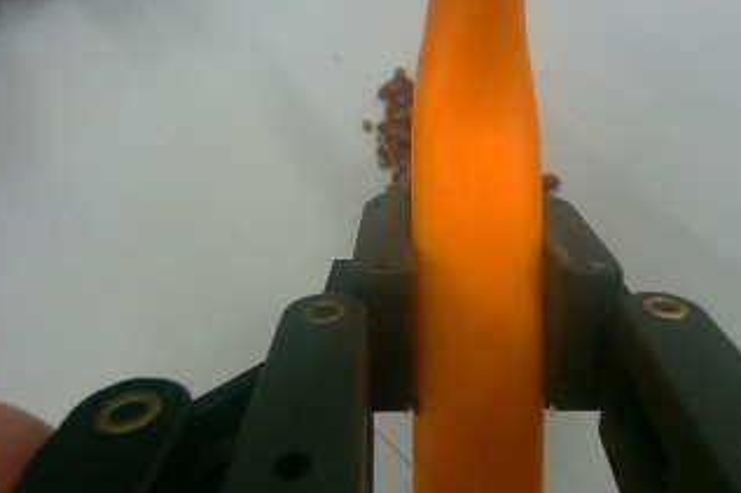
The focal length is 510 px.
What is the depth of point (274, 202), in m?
0.223
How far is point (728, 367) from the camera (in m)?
0.059
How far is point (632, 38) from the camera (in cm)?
22.7
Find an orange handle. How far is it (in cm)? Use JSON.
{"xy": [478, 150], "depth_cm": 7.0}
